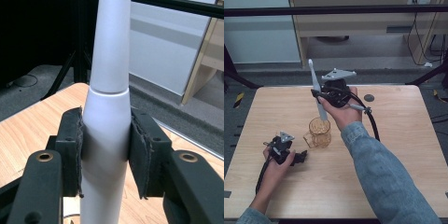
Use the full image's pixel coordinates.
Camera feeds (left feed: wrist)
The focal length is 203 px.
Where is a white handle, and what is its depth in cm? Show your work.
Pixel: (106, 130)
Endpoints: (83, 111), (130, 112)
Span in the image = sqrt((130 - 83)**2 + (112 - 111)**2) = 47 px
Actual span ~ 2.1 cm
Distance from the camera = focal length * actual span / span in the image = 203 * 2.1 / 47 = 9.1 cm
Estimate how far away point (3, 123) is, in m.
0.47
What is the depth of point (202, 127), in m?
1.27
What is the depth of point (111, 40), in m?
0.08
